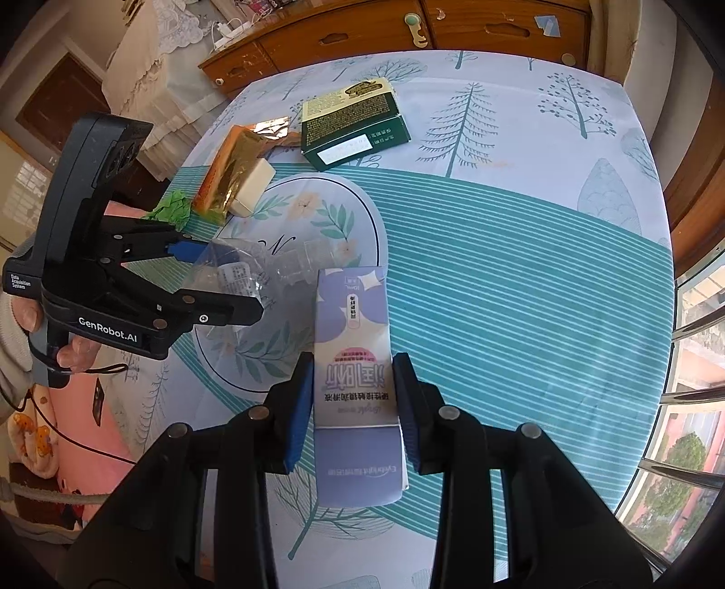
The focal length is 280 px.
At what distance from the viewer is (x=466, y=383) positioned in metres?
0.138

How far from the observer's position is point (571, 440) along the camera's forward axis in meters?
0.100

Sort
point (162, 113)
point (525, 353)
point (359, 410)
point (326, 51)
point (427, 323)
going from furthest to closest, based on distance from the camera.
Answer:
1. point (162, 113)
2. point (326, 51)
3. point (427, 323)
4. point (525, 353)
5. point (359, 410)

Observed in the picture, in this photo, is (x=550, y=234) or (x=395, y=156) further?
(x=395, y=156)

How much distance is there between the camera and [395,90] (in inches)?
9.89

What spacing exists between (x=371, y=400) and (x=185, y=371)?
205mm

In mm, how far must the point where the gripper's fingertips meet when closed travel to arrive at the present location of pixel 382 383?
23

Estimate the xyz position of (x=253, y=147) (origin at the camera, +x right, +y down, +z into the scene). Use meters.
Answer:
(-0.098, -0.134, 0.236)

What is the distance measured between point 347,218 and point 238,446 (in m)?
0.176

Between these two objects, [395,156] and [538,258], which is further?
[395,156]

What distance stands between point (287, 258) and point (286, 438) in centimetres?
15.9

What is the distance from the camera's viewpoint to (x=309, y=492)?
14.3cm

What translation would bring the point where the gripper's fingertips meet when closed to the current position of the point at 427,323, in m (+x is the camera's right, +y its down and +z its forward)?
(0.041, -0.015, 0.029)

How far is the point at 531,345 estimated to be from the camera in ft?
0.427

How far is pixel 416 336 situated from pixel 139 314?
0.147 metres

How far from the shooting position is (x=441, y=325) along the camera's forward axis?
0.507 ft

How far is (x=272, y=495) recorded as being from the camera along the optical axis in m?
0.150

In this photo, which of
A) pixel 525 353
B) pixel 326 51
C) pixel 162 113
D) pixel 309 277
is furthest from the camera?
pixel 162 113

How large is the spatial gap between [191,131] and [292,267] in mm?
1263

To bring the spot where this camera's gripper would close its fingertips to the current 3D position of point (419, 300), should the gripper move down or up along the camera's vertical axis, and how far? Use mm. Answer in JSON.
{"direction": "up", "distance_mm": 28}

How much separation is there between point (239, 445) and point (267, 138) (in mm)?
265

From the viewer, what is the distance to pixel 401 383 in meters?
0.097

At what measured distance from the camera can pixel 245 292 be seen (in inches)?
7.13

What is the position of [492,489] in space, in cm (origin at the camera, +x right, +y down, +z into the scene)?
(7.4, 11.0, 10.7)

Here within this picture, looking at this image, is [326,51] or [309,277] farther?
[326,51]

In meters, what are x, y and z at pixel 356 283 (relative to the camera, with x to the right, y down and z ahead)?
(0.001, -0.001, 0.139)

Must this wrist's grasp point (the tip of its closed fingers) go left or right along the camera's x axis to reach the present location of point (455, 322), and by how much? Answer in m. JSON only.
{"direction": "right", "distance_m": 0.056}
